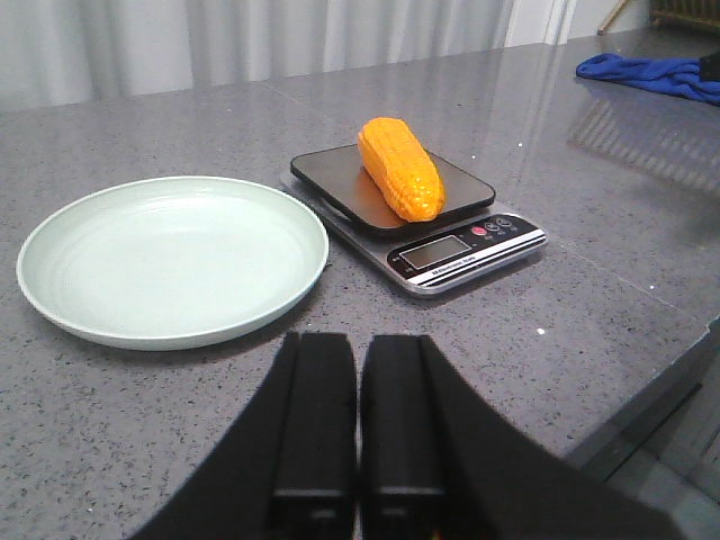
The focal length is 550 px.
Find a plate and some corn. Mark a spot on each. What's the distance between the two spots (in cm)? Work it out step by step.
Plate: pixel (171, 263), depth ≈ 39.3 cm
Corn: pixel (396, 160), depth ≈ 42.3 cm
Difference in the image plane ≈ 18.0 cm
Depth difference = 42.3 - 39.3 = 3.0 cm
Distance = √(difference in the image plane² + depth difference²) = √(18.0² + 3.0²) = 18.2 cm
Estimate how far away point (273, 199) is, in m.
0.45
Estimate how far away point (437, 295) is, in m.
0.39
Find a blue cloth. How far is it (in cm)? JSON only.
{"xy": [668, 75], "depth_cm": 94.3}
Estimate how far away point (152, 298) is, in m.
0.36
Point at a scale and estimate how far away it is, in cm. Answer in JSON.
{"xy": [476, 236], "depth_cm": 43.1}
